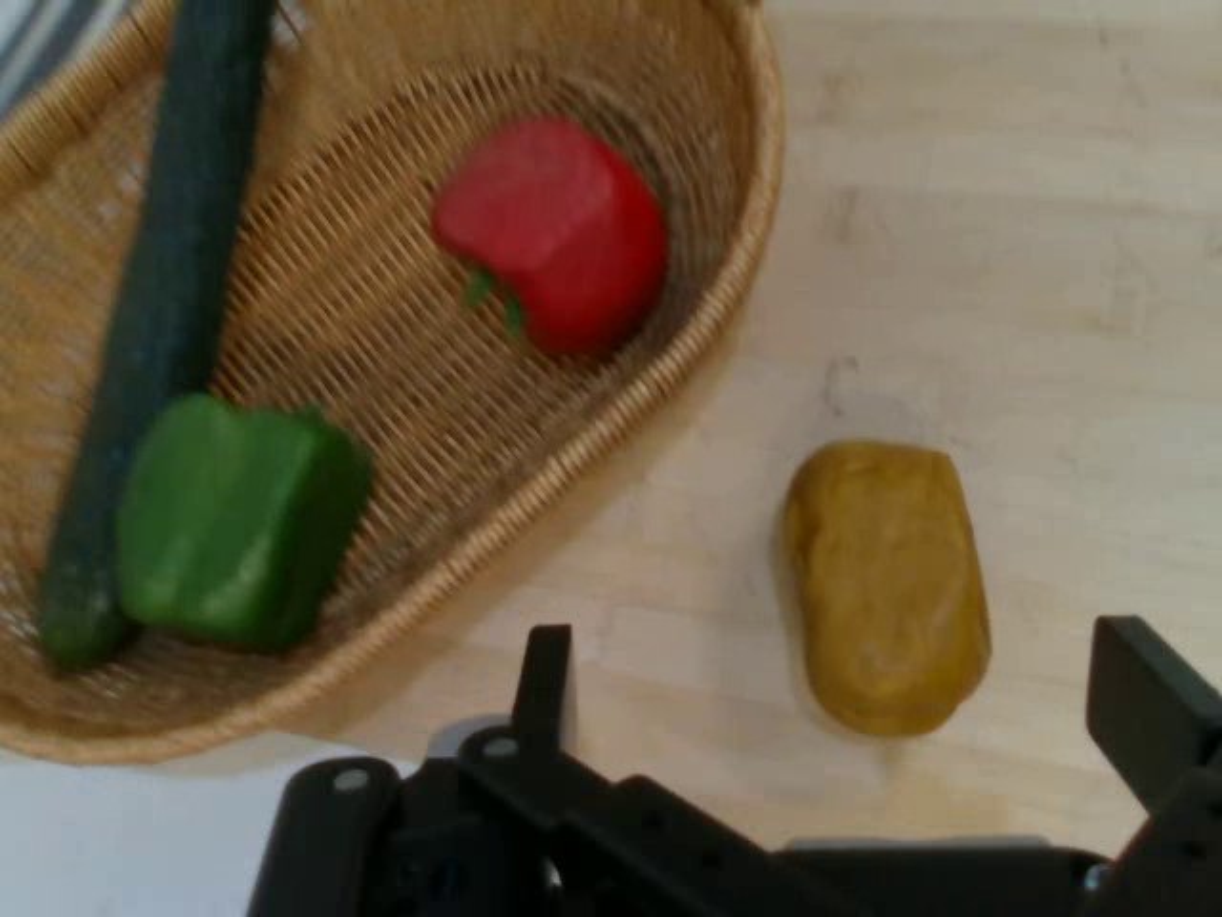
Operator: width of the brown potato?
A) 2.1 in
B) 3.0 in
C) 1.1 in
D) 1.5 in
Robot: A
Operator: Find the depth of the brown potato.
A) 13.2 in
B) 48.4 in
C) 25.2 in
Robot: A
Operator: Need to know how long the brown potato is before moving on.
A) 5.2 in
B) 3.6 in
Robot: B
